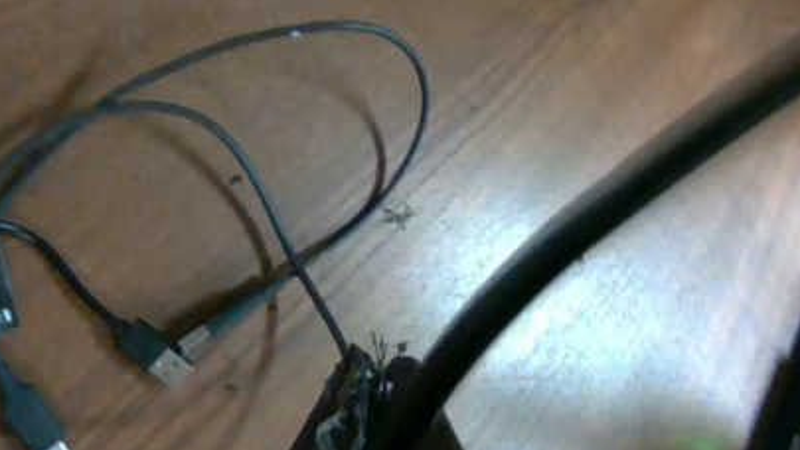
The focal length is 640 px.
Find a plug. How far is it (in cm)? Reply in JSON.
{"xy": [143, 346], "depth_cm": 25.0}
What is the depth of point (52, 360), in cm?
23.4
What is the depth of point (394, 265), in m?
0.319
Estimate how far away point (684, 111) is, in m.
0.476
